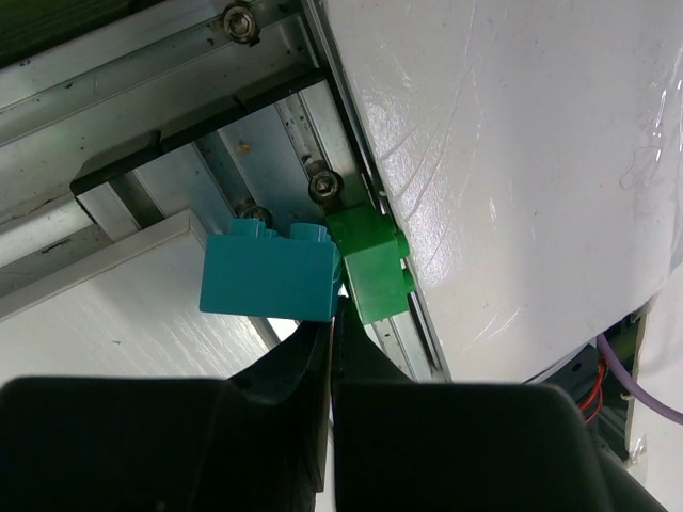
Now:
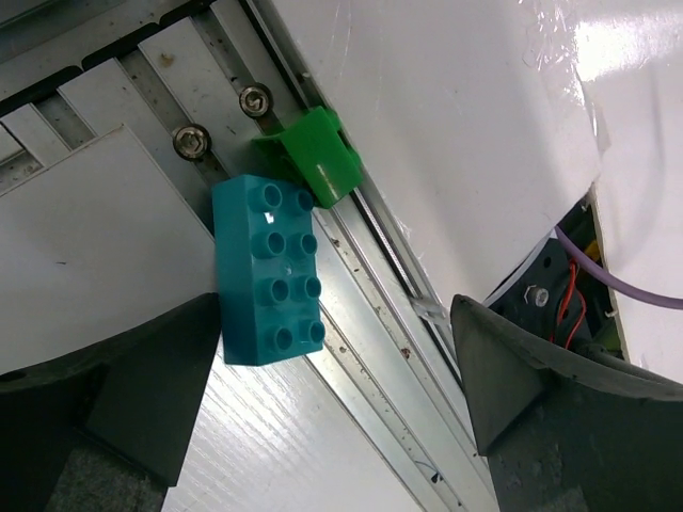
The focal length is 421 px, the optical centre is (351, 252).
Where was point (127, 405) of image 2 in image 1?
on the gripper
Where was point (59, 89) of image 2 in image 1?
[134, 170]
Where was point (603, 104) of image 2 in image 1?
out of view
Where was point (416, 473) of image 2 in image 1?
hidden
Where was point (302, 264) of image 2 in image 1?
hidden
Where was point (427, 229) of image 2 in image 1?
[464, 337]
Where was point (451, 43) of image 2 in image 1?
[547, 166]
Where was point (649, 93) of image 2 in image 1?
out of view
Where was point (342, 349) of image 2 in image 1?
hidden
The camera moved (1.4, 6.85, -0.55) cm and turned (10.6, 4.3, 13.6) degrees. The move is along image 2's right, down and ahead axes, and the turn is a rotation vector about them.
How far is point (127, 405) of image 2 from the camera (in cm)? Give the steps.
Match in image 1: it moves with the camera, so can't triangulate
Estimated depth ~ 8.9 cm
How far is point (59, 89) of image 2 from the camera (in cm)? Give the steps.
Match in image 1: (134, 170)
Lens distortion: small
Without the rotation = (134, 170) rotated by (-10.6, -4.3, -13.6) degrees = (90, 305)
Disparity in y = 305 - 89 = 216 px
Pixels from centre = 305 - 252 = 53 px
Depth = (focal length * move down - pixels from centre * move ahead) / disparity = (421 * 6.85 - 53 * (-0.55)) / 216 = (2883.85 - (-29.15)) / 216 = 2913 / 216 = 13.5 cm
